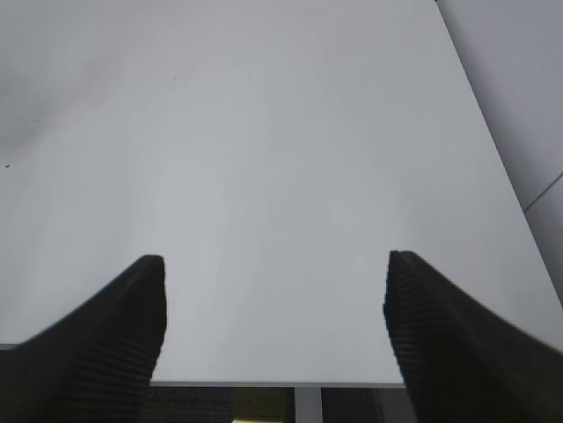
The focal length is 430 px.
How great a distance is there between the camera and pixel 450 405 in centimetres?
8.4

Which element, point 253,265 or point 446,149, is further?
point 446,149

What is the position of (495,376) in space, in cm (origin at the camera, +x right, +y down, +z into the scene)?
(3.3, 2.8, 6.7)

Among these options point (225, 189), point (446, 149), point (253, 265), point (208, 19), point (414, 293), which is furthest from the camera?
point (208, 19)

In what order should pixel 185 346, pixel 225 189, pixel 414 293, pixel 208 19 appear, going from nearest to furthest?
pixel 414 293 → pixel 185 346 → pixel 225 189 → pixel 208 19

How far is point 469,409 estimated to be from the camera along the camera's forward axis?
0.08m

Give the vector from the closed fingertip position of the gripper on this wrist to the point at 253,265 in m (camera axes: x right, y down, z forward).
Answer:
(-0.024, 0.035, 0.251)

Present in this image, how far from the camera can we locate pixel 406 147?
47.5 cm

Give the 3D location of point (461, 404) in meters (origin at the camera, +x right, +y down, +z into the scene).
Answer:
(0.032, 0.038, 0.079)

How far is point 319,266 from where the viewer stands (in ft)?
1.24

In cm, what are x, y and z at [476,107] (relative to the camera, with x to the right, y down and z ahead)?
(23.3, -10.6, 52.6)

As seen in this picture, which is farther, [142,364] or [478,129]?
[478,129]

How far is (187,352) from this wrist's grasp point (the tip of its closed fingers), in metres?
0.23

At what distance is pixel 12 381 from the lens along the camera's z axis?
0.07 meters

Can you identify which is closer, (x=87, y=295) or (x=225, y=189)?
(x=87, y=295)

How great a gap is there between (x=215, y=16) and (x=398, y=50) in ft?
0.80

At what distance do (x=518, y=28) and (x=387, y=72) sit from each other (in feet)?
0.49

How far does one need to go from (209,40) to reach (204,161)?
0.19m

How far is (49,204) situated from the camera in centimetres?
38.3

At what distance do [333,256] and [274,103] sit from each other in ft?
0.65

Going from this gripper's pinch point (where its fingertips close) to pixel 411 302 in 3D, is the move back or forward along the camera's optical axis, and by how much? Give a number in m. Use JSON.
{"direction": "back", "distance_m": 0.018}

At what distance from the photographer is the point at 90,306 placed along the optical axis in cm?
8.9

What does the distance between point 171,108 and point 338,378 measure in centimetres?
31.5

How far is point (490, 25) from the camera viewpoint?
1.801 ft

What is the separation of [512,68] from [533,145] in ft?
0.33

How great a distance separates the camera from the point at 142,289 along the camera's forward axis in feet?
0.33

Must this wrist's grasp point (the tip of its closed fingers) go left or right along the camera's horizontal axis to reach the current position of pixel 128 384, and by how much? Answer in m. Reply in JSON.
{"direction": "left", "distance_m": 0.032}
